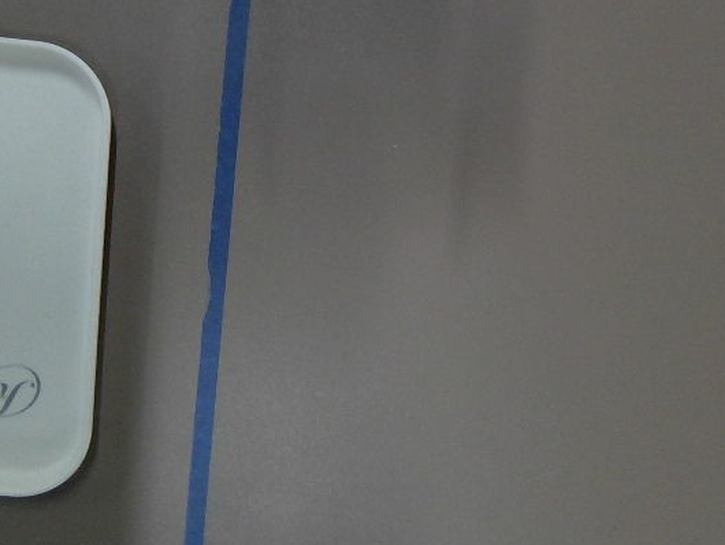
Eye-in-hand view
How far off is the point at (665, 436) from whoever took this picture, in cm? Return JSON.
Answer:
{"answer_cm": 36.2}
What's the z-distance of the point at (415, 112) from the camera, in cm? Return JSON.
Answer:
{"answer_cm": 32.5}
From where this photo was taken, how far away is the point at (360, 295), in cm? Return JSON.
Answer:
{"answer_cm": 33.3}
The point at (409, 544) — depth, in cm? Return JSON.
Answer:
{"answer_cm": 35.0}
